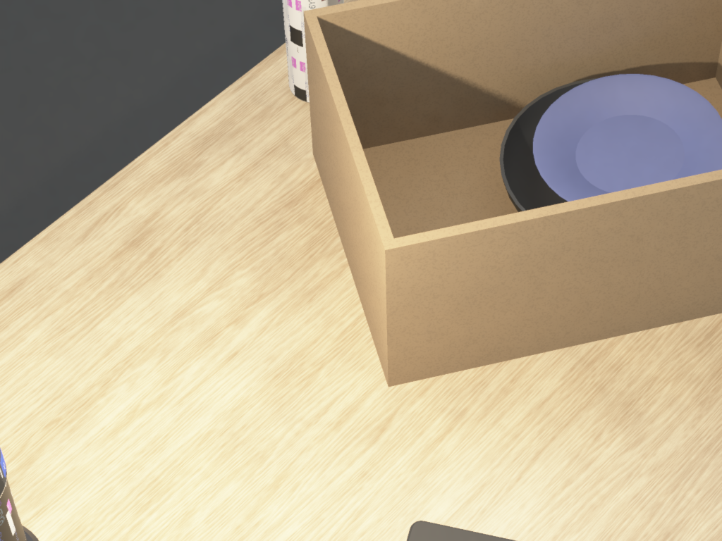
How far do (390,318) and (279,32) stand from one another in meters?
1.410

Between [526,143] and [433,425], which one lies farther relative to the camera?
[526,143]

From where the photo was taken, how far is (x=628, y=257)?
4.609 feet

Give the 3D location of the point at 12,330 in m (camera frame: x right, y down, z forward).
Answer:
(-0.284, 0.049, 1.502)

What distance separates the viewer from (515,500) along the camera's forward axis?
1388 mm

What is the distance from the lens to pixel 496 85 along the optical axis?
5.234 feet

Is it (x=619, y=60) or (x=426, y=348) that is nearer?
(x=426, y=348)

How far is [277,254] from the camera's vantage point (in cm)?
154.5

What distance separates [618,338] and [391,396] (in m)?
0.191

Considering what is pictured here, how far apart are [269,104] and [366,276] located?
27.3 centimetres

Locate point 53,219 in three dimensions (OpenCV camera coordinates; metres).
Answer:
(-0.420, -0.070, 2.515)

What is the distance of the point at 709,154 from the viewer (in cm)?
152.5

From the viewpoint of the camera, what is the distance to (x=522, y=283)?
1396 millimetres

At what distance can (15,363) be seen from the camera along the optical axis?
1.480 metres

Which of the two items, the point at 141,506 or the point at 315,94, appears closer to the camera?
the point at 141,506

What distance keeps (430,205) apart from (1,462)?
49.8 centimetres

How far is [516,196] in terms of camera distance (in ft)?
5.040
